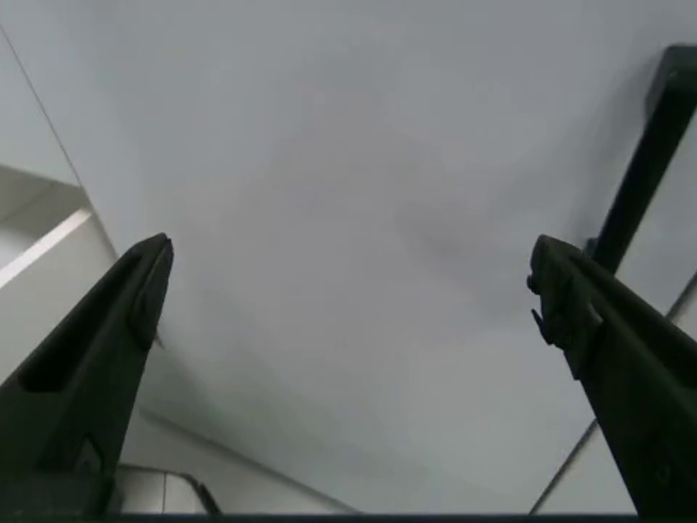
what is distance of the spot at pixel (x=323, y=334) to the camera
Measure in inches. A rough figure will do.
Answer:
Around 14 in.
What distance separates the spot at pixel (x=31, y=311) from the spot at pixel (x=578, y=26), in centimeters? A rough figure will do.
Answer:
42 cm or so.
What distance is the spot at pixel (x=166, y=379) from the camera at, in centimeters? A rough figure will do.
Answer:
Roughly 57 cm from the viewpoint.
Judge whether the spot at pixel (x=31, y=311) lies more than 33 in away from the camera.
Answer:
no
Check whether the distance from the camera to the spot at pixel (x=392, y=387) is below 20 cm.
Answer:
no
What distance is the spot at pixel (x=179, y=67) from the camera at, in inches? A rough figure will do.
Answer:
About 10 in from the camera.
